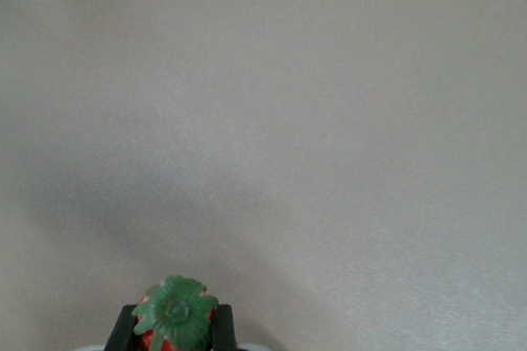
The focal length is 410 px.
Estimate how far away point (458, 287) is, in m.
0.178
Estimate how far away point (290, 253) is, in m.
0.197
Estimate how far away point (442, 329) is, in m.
0.176
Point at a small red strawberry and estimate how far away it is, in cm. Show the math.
Position in the image: (174, 311)
Edge pixels: (142, 299), (210, 346)
Apparent size = √((210 - 142)² + (346 - 299)²) = 83 px
Real size ≈ 2.8 cm
Depth = focal length · real size / apparent size = 410 · 2.8 / 83 = 13.8 cm
